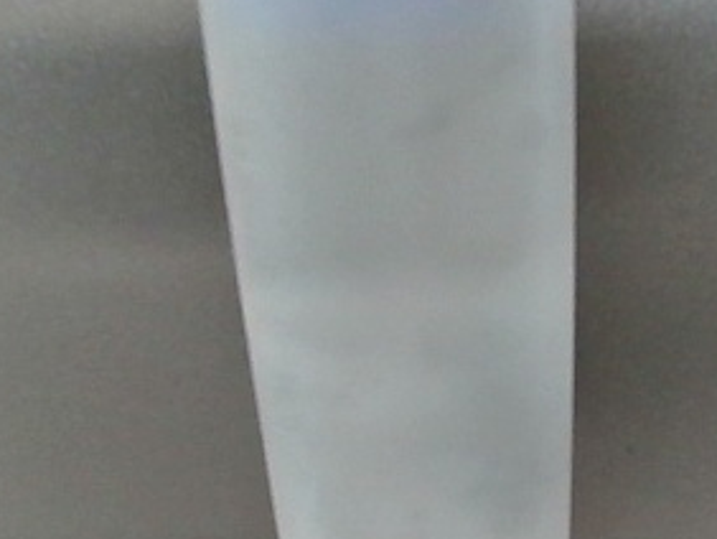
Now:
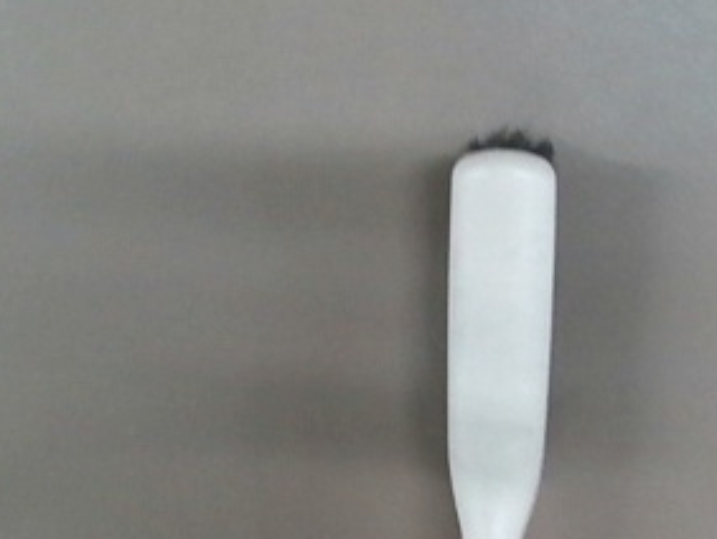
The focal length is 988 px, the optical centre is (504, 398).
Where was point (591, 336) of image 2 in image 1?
[659, 339]
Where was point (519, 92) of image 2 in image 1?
out of view
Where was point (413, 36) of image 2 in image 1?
out of view
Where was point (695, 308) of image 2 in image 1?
out of view
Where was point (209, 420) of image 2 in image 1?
out of view
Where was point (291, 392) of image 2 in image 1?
out of view
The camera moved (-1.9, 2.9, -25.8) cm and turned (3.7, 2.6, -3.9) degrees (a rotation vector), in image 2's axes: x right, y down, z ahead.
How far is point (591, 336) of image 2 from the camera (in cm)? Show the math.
Same point in image 1: (659, 339)
Lens distortion: small
Without the rotation = (659, 339) rotated by (-3.7, -2.6, 3.9) degrees = (615, 412)
Parallax in y = 412 - 336 = 76 px
Pixels from centre = 412 - 398 = 14 px
Depth = (focal length * move down - pixels from centre * move ahead) / parallax = (988 * 2.9 - 14 * (-25.8)) / 76 = (2865.2 - (-361.2)) / 76 = 3226.4 / 76 = 42.5 cm
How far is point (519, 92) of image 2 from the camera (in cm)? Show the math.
Same point in image 1: out of view, so can't triangulate
Depth: about 39.5 cm
